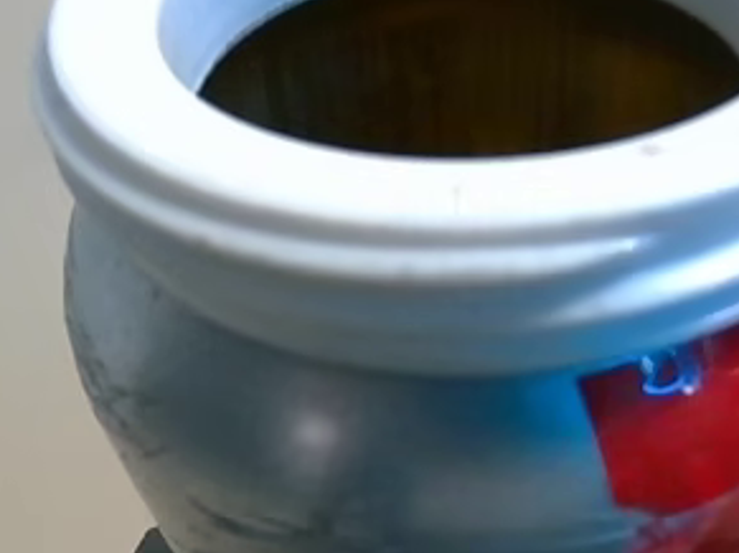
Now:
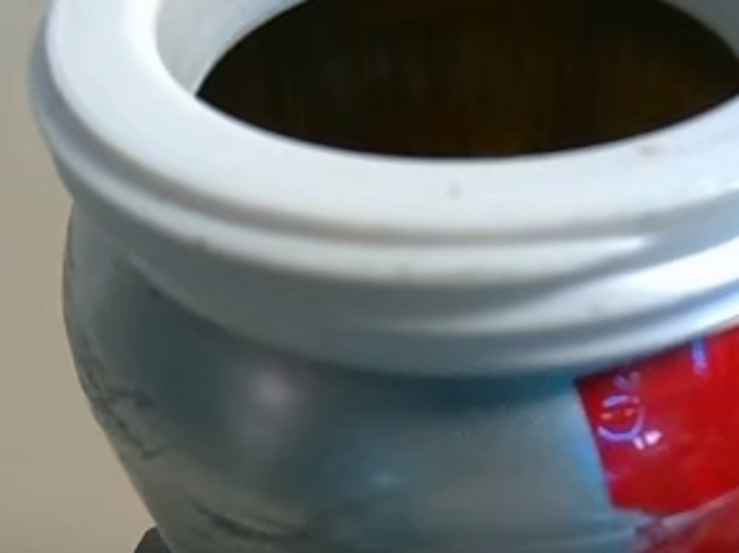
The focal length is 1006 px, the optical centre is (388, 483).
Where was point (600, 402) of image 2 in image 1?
moved
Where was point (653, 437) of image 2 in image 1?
moved
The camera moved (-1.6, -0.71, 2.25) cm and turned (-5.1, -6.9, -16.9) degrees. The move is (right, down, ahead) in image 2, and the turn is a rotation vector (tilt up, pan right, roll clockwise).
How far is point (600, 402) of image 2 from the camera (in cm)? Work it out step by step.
In image 1: it moved, so can't triangulate
Depth ≈ 5.5 cm
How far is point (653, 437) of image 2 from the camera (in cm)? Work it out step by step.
In image 1: it moved, so can't triangulate
Depth ≈ 5.6 cm
